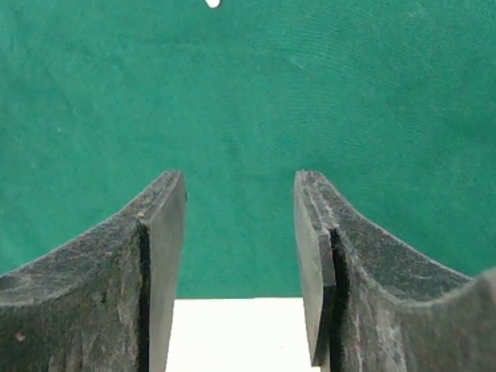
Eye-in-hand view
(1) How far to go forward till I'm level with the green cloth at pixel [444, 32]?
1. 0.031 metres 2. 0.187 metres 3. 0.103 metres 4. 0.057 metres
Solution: 3. 0.103 metres
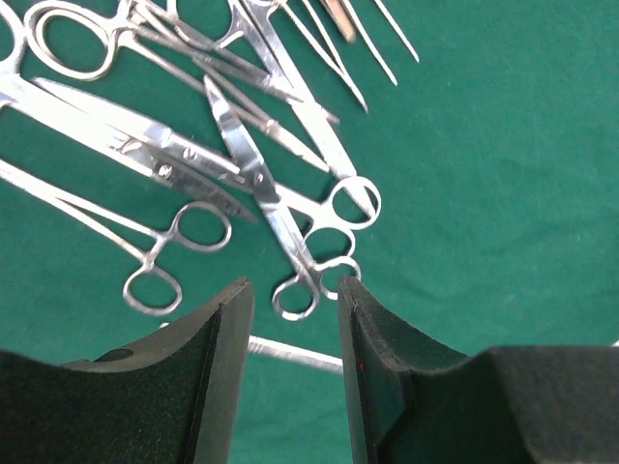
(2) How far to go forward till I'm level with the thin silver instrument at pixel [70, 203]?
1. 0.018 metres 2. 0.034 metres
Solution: 2. 0.034 metres
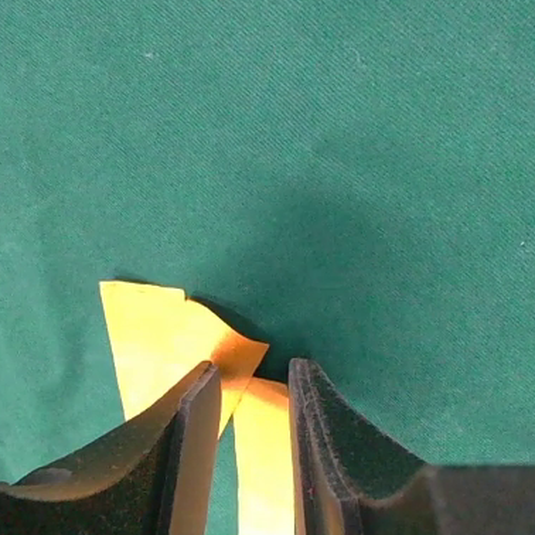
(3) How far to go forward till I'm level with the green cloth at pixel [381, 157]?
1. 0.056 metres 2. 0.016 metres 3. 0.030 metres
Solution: 2. 0.016 metres
